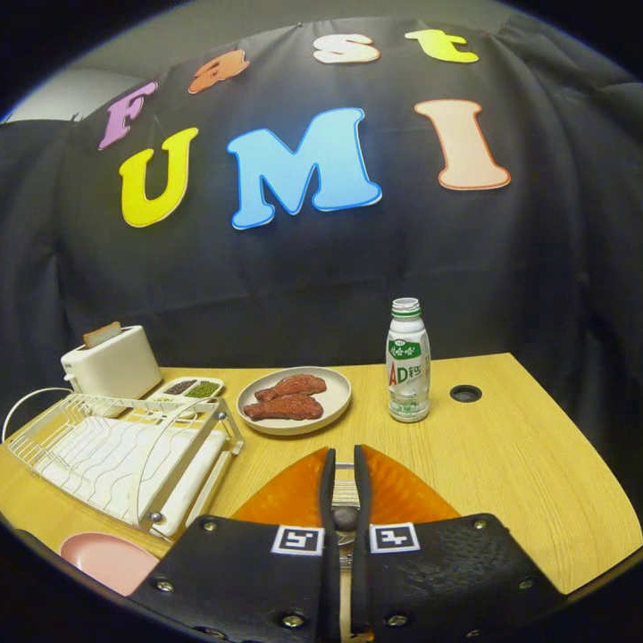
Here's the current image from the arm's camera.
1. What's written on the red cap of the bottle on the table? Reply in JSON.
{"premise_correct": false, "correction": "The bottle has no red cap; its top is white with a green band below the neck."}
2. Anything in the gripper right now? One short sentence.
It appears to have a slim, light-coloured utensil-like item between its fingers.
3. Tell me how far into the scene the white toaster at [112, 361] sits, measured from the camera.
Roughly 451 millimeters.
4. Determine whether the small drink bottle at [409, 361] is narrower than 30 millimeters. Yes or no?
no
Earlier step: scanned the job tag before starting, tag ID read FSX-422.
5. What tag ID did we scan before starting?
FSX-422
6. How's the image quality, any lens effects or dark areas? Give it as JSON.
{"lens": "wide fisheye distortion", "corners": "dark vignetting", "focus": "mostly sharp", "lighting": "table well lit"}
